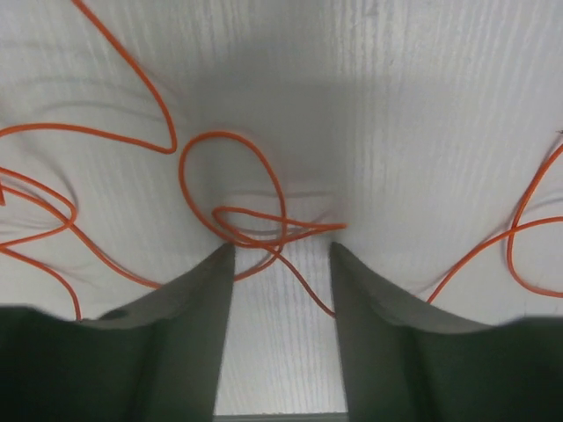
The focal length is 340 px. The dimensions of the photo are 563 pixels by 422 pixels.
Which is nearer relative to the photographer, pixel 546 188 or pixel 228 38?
pixel 228 38

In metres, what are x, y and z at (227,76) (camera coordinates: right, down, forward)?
(-0.018, -0.046, 0.113)

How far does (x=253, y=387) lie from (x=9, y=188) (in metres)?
0.16

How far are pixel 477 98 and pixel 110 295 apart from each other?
176 mm

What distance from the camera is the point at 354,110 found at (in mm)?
118

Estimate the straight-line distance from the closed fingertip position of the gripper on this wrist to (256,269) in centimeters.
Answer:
1.3

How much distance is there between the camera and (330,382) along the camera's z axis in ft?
0.65

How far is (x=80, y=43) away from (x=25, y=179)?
58 millimetres

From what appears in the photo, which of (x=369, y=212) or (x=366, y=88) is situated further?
(x=369, y=212)

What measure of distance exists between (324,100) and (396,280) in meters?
0.09

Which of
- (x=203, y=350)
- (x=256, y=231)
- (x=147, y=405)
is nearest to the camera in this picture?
(x=147, y=405)

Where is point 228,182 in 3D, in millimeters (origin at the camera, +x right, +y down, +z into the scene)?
(-21, -13, 133)

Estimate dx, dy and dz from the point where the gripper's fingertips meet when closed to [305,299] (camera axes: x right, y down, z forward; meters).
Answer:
(0.012, 0.022, 0.014)

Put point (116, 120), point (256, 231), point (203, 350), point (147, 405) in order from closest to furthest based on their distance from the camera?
point (147, 405) < point (203, 350) < point (116, 120) < point (256, 231)

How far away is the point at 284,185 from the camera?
0.437ft

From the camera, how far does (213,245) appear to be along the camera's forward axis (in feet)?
0.49

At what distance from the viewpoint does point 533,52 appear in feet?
0.36

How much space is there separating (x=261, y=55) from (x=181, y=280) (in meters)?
0.07

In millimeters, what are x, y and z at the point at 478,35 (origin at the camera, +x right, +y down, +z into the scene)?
(61, -56, 106)

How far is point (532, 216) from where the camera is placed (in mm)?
139

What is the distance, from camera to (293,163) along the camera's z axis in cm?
12.8

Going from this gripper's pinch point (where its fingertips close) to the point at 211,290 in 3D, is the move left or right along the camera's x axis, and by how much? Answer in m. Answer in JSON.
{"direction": "left", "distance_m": 0.020}

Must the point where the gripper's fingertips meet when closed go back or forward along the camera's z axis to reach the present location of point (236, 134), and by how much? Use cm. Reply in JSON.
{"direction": "back", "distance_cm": 2.7}

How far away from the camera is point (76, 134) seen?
0.407ft

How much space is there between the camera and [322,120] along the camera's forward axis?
120 mm

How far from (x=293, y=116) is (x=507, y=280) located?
12.4 cm

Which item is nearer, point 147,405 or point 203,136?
point 147,405
